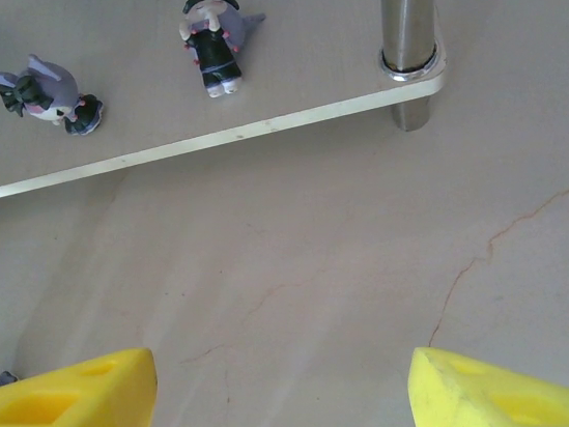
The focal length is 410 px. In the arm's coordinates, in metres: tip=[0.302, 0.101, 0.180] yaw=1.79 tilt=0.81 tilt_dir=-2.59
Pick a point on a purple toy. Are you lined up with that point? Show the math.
Purple toy: pixel (45, 90)
Going straight down, the gripper lands at: (369, 355)
Offset right in the picture ≈ -0.165 m
Offset up in the picture ≈ 0.145 m
Picture right, in the arm's axes = (cos(yaw), sin(yaw)) = (cos(1.79), sin(1.79)) = (-0.217, 0.976)
Picture up, in the arm's axes = (-sin(yaw), cos(yaw)) = (-0.976, -0.217)
Move = offset right × picture right + offset up × picture up = -0.165 × (-0.217, 0.976) + 0.145 × (-0.976, -0.217) = (-0.106, -0.193) m
Target = tip + move = (0.302, 0.101) + (-0.106, -0.193) = (0.196, -0.092) m
Length of the move = √((-0.106)² + (-0.193)²) = 0.220 m
Lined up (within 0.02 m)? 0.220 ≥ 0.02, so no
